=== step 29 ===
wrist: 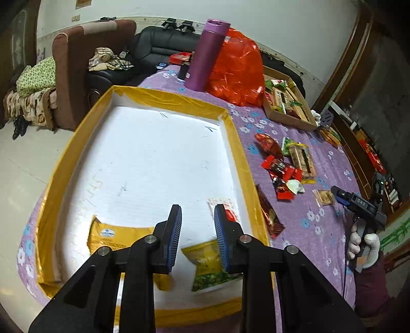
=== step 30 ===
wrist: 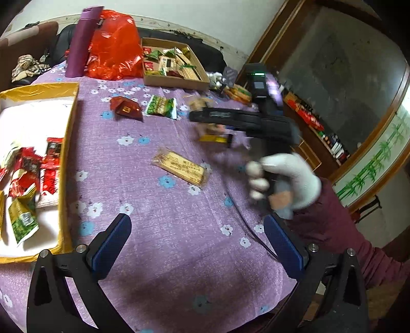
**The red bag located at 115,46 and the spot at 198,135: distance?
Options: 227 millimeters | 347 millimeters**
347 millimeters

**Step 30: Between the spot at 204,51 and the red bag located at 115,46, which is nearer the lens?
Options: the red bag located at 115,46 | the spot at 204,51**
the red bag located at 115,46

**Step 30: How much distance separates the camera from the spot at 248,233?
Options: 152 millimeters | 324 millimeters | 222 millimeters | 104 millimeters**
222 millimeters

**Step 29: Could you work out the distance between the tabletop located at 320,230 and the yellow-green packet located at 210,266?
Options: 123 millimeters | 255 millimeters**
255 millimeters

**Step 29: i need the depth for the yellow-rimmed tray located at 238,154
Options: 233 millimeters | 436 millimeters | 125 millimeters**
233 millimeters

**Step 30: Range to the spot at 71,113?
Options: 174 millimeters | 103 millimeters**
174 millimeters

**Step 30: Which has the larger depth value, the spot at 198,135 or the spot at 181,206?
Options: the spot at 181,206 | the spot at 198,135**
the spot at 198,135

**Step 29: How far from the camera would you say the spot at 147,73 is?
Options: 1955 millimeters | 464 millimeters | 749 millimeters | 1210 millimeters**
1210 millimeters

